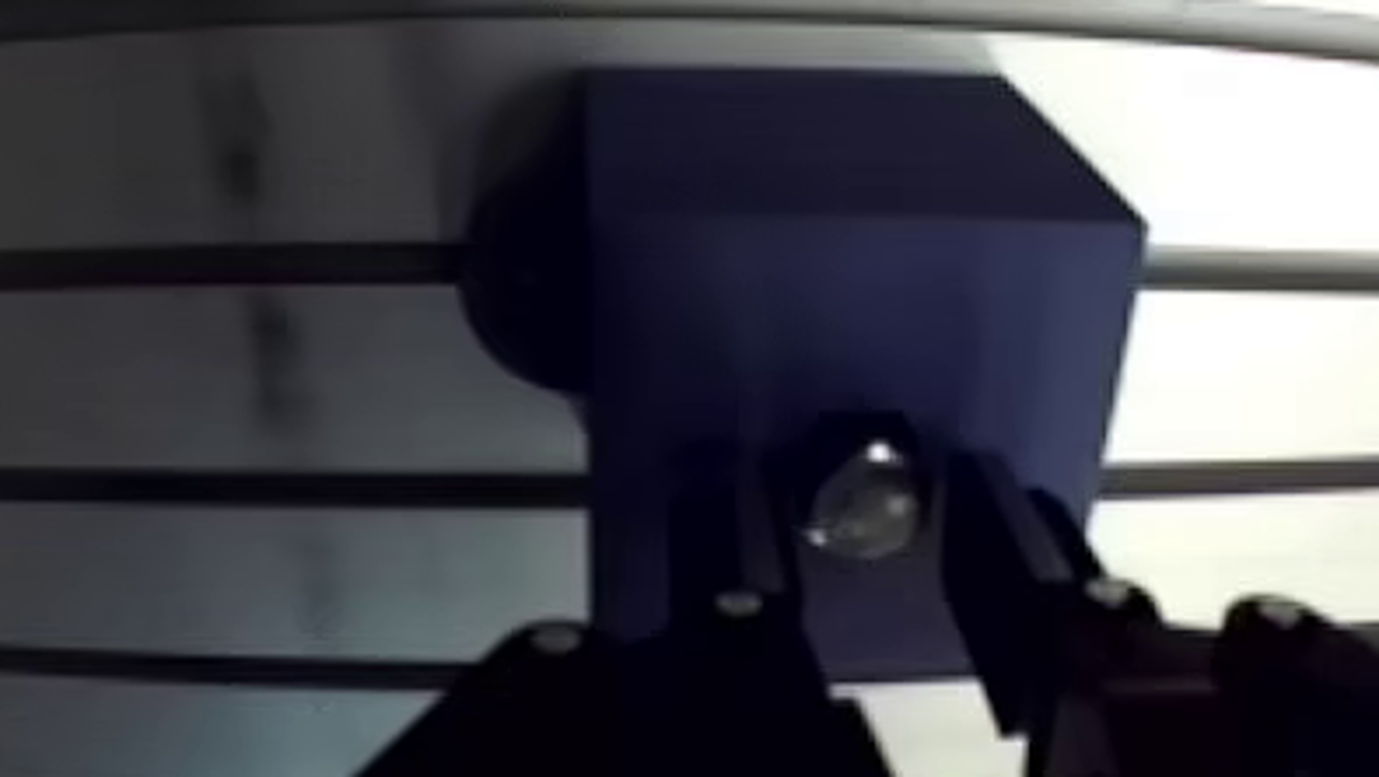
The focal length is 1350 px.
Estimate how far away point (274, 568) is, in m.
0.278
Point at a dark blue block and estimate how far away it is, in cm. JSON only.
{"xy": [862, 243], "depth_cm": 16.9}
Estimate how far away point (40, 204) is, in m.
0.236
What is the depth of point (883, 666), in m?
0.198
